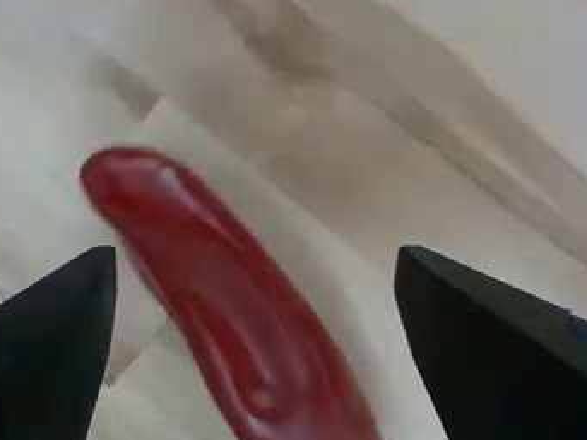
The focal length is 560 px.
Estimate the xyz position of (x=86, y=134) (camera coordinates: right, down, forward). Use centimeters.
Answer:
(-6.3, -2.6, 16.1)

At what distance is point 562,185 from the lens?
16.1cm

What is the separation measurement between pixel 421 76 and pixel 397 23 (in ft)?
0.052

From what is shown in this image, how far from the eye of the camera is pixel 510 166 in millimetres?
160

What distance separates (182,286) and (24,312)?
0.239ft

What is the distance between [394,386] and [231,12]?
0.394 feet

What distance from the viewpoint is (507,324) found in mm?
79

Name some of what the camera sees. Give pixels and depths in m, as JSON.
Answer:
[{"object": "long red chili", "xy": [225, 303], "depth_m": 0.147}]

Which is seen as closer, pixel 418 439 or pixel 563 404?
pixel 563 404

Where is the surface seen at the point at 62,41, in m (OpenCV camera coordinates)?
(-0.068, -0.053, 0.154)

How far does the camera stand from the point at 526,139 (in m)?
0.158

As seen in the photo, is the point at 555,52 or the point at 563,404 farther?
the point at 555,52

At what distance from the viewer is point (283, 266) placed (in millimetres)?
169

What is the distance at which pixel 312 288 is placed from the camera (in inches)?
6.71

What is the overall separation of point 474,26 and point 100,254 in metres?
0.114

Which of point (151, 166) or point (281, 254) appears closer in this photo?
point (151, 166)

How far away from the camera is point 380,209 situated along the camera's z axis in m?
0.164

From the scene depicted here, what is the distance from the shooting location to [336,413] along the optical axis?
0.160 m
